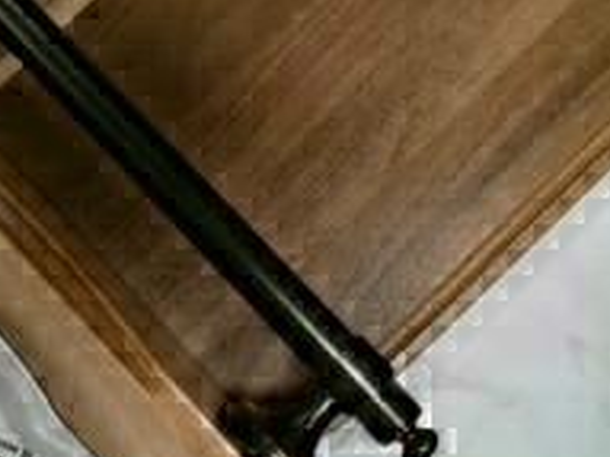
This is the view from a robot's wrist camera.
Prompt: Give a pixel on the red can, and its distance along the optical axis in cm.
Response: not visible

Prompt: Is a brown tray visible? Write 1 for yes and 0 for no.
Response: 1

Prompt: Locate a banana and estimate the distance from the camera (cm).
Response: not found

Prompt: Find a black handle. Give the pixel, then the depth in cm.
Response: <161, 180>, 37.8 centimetres

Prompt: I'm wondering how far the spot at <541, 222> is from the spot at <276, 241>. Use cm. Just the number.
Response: 11.9

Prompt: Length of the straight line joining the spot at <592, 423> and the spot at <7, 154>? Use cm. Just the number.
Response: 29.2

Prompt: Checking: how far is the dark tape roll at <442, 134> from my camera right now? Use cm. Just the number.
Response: can't see any dark tape roll

